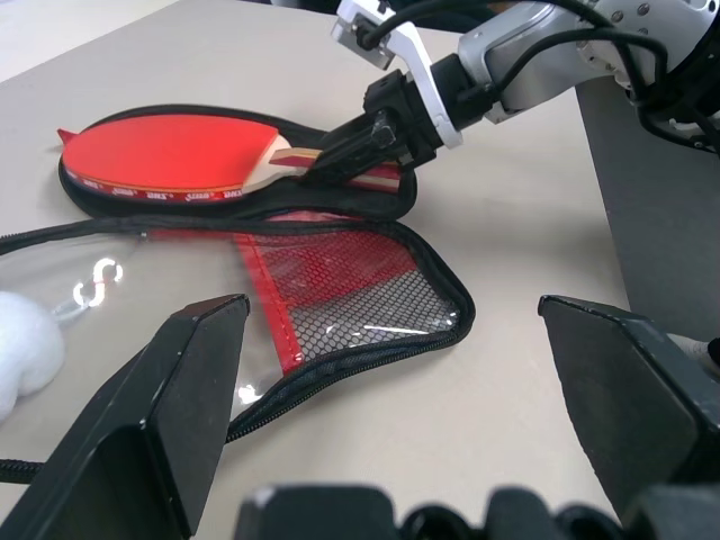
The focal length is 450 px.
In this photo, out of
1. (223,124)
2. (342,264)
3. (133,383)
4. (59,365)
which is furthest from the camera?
(223,124)

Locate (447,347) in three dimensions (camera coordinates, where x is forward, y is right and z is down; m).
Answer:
(0.242, 0.048, 0.040)

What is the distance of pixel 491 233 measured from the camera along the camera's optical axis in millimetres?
325

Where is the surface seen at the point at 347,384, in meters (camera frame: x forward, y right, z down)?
(0.230, -0.006, 0.057)

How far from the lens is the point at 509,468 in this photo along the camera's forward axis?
0.206 m

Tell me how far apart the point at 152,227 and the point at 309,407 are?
0.520 feet

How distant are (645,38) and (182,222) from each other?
0.284m

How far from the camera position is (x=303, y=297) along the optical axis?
0.252m

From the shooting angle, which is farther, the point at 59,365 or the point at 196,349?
the point at 59,365

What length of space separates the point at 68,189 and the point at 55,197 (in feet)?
0.072

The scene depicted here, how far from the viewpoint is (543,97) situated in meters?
0.263

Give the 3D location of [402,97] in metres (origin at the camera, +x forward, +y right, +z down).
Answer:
(0.267, 0.027, -0.107)

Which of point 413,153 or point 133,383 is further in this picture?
point 413,153

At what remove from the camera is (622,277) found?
303 mm

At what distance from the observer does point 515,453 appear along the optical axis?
0.692ft

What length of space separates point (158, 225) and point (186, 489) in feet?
0.813

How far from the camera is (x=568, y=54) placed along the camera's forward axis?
0.246 m

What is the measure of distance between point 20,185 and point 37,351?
19.1cm

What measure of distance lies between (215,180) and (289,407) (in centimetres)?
18.2

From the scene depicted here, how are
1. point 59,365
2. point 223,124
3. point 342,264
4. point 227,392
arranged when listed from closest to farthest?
point 227,392 < point 59,365 < point 342,264 < point 223,124

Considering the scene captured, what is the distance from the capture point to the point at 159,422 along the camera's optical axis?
60 millimetres

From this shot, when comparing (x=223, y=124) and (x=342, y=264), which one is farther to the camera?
(x=223, y=124)

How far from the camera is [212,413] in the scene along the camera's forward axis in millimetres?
79
